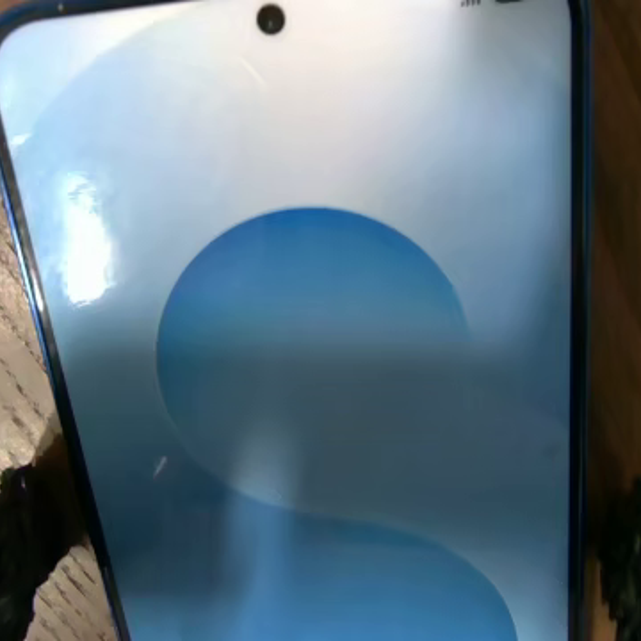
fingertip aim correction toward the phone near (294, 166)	Left: 0.1 in; up: 2.3 in
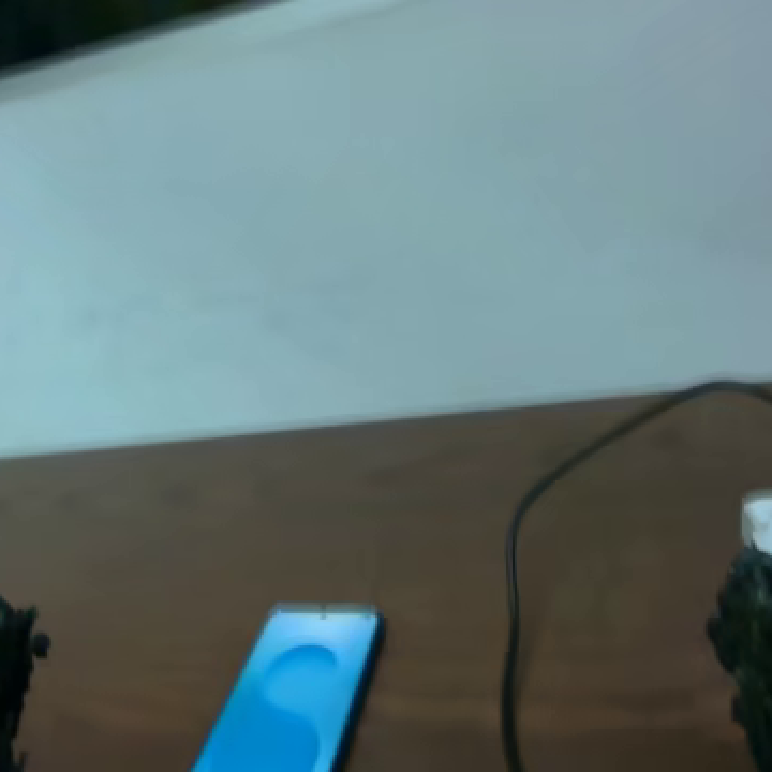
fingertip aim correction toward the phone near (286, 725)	Left: 1.1 in; down: 8.9 in
